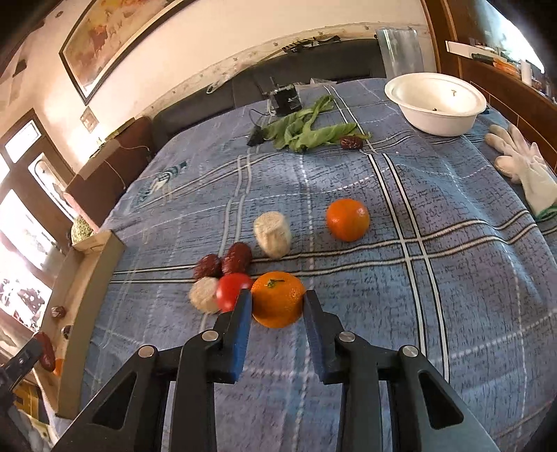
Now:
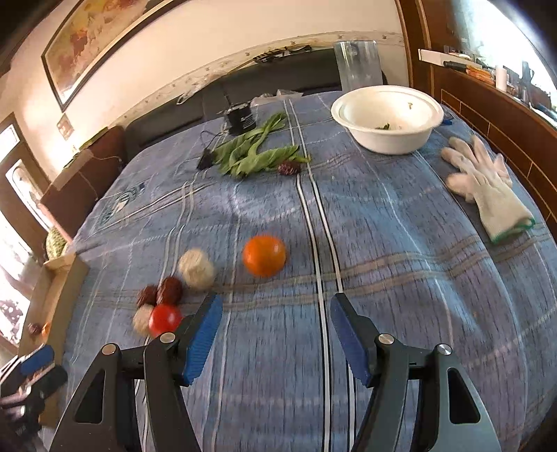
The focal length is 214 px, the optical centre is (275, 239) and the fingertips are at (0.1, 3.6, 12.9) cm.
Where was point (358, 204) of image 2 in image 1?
[428, 176]
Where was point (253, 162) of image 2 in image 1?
[313, 136]
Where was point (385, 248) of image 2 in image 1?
[460, 214]
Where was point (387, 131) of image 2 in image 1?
[442, 113]
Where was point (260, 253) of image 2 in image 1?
[345, 216]
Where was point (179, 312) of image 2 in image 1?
[251, 282]
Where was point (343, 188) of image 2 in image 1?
[411, 161]
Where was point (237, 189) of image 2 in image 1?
[304, 159]
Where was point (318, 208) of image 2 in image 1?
[393, 177]
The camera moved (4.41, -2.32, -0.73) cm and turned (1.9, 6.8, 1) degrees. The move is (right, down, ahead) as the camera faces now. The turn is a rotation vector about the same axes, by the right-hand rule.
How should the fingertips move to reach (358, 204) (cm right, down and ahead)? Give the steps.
Same point in image 1: (428, 176)
Lens distortion: too large to triangulate
Depth ≈ 17.2 cm
Right of the camera ≈ 7.1 cm
Down from the camera ≈ -3.0 cm
From the fingertips = (right, down, depth) - fingertips = (7.1, -3.0, 17.2) - (0.1, 3.6, 12.9) = (7.0, -6.6, 4.3) cm
Between the fingers? no
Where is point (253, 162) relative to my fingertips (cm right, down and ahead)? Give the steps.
Same point in image 1: (313, 136)
Lens distortion: too large to triangulate
Depth ≈ 25.8 cm
Right of the camera ≈ -2.8 cm
Down from the camera ≈ -9.9 cm
From the fingertips = (right, down, depth) - fingertips = (-2.8, -9.9, 25.8) - (0.1, 3.6, 12.9) = (-2.9, -13.5, 12.9) cm
Between the fingers? no
